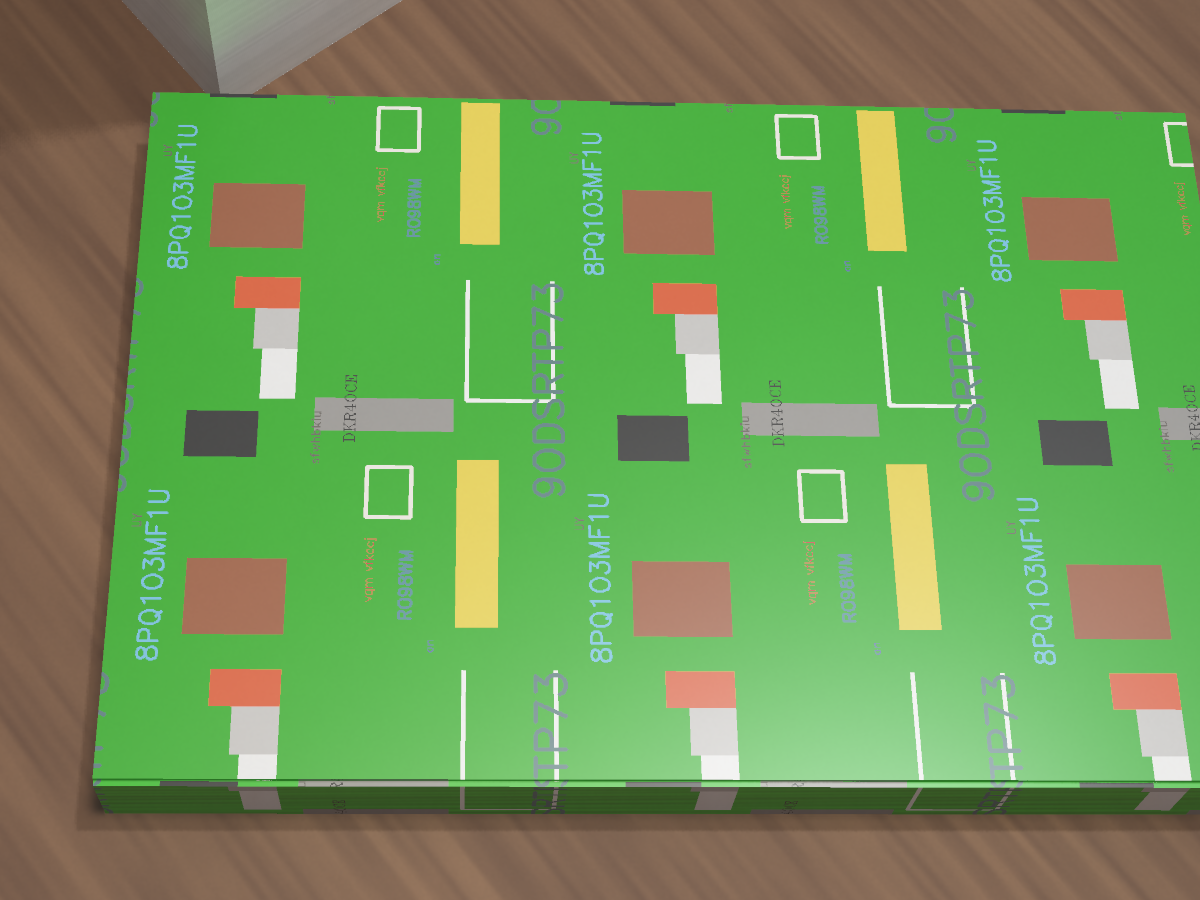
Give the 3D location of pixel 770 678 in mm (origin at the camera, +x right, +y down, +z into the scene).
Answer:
(30, 40, 393)

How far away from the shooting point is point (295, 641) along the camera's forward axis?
0.391 meters

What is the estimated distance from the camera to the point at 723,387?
0.419 metres

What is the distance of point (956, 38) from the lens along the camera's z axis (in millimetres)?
480

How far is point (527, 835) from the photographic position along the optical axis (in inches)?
15.55

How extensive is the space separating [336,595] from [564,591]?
4.1 centimetres

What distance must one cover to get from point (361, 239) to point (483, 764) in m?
0.108

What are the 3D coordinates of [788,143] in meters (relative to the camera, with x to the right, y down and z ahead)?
(0.038, -0.061, 0.445)

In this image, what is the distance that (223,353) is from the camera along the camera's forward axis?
0.416 m

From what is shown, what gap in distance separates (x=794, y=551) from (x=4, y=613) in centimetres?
14.5

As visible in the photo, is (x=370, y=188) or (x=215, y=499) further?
(x=370, y=188)

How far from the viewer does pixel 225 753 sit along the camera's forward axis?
0.381m

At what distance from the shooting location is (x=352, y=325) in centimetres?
42.0

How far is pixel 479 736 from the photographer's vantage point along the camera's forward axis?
0.385 meters

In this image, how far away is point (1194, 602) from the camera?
40.5 cm

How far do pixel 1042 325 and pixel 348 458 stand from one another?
136mm

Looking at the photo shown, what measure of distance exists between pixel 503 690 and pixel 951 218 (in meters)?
0.133

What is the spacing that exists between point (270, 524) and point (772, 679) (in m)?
0.094

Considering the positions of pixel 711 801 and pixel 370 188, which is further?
pixel 370 188

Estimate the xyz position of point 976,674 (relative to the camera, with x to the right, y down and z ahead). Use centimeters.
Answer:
(6.7, 4.0, 39.6)
